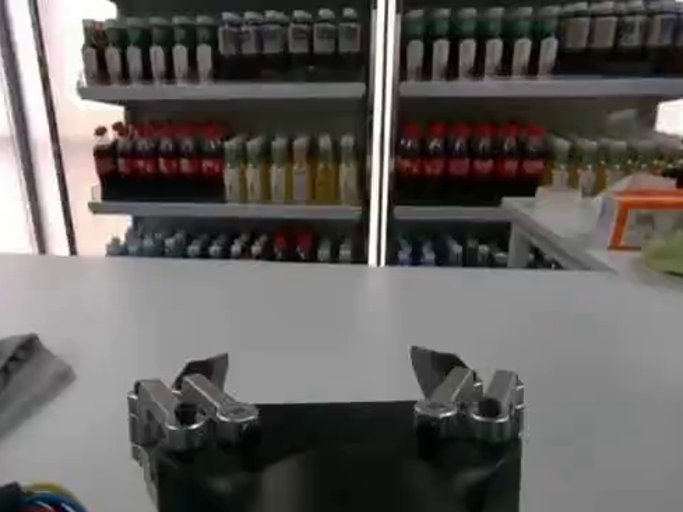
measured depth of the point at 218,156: 4.7 ft
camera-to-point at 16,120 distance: 6.6 ft
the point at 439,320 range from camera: 1.8 ft
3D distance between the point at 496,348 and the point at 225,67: 4.1 ft
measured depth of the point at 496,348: 1.6 ft
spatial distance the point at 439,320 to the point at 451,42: 3.5 ft
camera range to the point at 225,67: 4.6 ft
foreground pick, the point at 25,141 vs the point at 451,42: the point at 451,42
